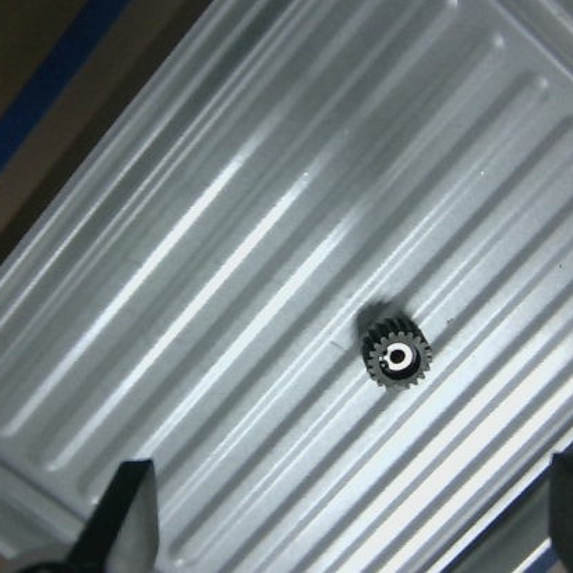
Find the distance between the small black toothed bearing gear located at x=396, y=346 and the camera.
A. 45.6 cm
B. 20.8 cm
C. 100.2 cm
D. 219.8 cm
B

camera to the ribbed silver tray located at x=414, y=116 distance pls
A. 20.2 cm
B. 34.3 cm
A

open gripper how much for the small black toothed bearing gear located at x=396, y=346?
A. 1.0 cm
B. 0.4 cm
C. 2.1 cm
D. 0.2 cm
C

